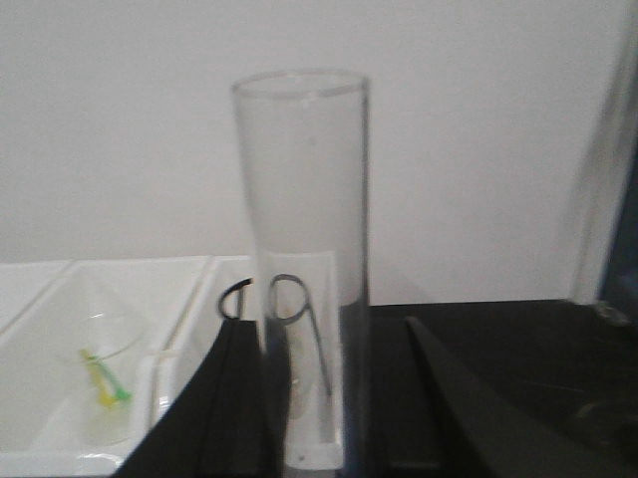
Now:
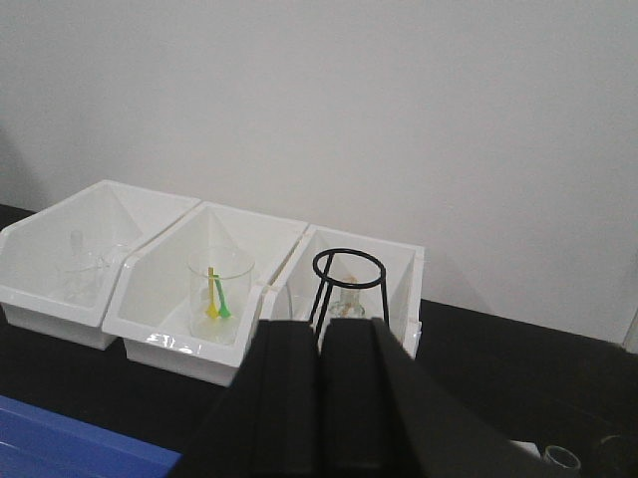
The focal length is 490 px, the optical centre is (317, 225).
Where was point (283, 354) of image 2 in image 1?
on the gripper
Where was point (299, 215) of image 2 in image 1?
[197, 249]
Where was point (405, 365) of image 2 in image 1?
on the gripper
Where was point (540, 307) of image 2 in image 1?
[481, 281]
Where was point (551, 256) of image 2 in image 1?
[479, 225]
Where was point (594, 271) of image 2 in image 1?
[525, 230]
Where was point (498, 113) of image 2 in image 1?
[387, 83]
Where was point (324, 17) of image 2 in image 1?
[162, 12]
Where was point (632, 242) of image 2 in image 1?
[555, 190]
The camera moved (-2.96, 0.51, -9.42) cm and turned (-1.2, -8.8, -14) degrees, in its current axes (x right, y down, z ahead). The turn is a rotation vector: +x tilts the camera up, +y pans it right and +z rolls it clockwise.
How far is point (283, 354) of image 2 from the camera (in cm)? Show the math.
Same point in image 1: it moves with the camera, so can't triangulate
Depth by eye: about 9.9 cm
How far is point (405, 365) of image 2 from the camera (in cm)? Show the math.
Same point in image 1: it moves with the camera, so can't triangulate
Depth by eye: about 9.3 cm
